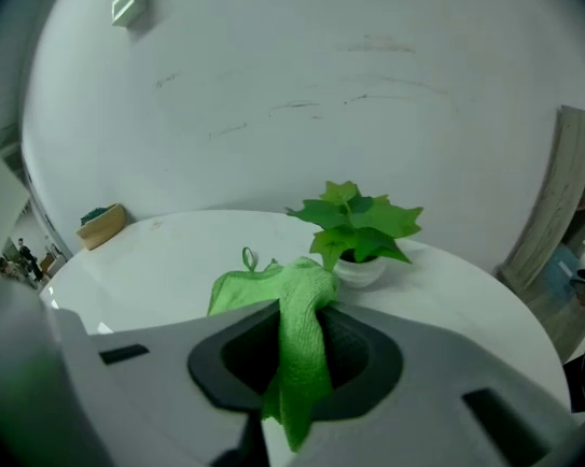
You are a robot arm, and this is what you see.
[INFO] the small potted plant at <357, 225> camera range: 115 mm
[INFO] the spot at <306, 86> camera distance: 204 mm
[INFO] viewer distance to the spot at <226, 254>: 237 mm
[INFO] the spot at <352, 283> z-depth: 147 mm
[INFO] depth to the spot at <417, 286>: 141 mm
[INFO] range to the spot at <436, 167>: 246 mm
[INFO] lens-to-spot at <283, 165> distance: 298 mm
